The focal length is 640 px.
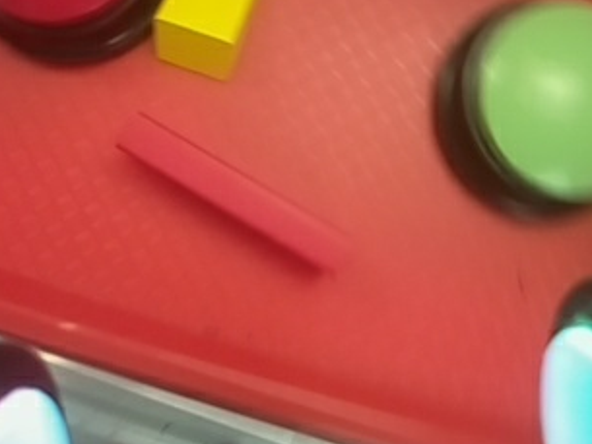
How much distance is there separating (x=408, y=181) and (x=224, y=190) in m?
0.08

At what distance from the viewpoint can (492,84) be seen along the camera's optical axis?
0.22 m

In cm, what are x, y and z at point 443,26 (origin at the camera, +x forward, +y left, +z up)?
(25.4, -6.0, 8.0)

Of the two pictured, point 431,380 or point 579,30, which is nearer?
point 579,30

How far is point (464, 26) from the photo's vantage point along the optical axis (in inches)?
9.99

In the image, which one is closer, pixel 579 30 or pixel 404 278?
pixel 579 30

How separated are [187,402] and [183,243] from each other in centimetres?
5.9

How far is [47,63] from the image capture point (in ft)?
0.81

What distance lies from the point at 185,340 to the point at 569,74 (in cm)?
17.1

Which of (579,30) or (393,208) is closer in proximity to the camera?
(579,30)

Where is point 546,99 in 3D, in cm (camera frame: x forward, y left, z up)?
(22.0, -8.9, 4.3)

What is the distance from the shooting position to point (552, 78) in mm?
220

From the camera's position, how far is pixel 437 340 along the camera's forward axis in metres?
0.25

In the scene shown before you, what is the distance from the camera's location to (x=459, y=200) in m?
0.25

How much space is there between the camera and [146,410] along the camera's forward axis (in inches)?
9.59

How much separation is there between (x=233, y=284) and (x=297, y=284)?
25 mm

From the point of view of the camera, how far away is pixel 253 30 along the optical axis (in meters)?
0.25

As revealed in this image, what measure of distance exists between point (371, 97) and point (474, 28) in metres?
0.05

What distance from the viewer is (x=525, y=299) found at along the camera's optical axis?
0.837 feet

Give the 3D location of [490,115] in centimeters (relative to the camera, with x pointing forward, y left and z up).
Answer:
(22.3, -6.9, 3.7)

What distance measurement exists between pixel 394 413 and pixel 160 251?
0.11 m
